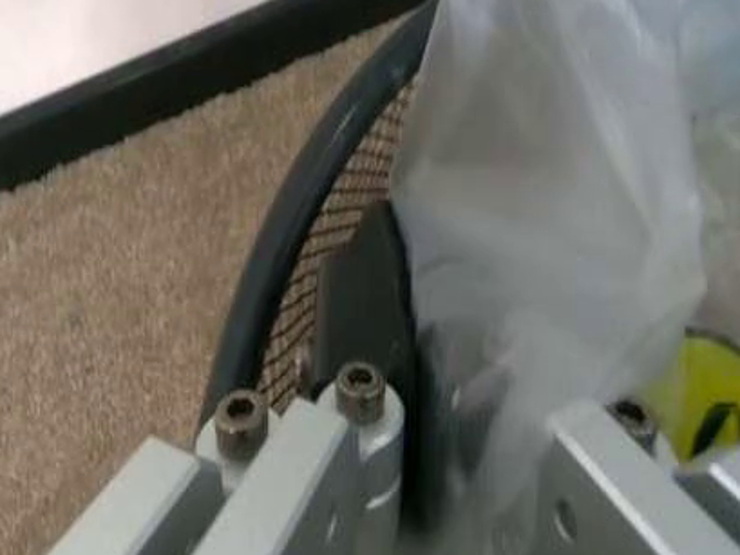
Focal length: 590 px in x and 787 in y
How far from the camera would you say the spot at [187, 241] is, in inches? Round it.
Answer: 15
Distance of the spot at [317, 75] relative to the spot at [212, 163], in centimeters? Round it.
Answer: 9
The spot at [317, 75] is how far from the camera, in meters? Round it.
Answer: 0.43
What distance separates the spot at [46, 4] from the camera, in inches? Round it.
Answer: 12
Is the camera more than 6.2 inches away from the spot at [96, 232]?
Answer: Yes
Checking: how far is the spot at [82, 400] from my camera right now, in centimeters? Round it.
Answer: 36
